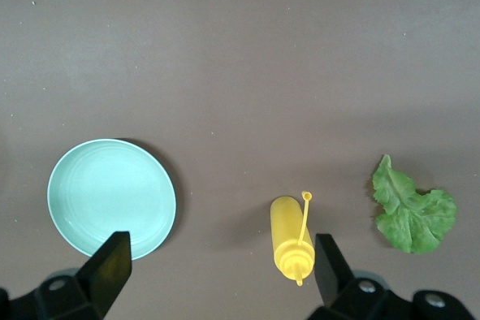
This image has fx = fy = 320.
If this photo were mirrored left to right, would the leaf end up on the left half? yes
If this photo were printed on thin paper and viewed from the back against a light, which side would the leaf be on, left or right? left
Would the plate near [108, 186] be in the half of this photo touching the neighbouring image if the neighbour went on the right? no
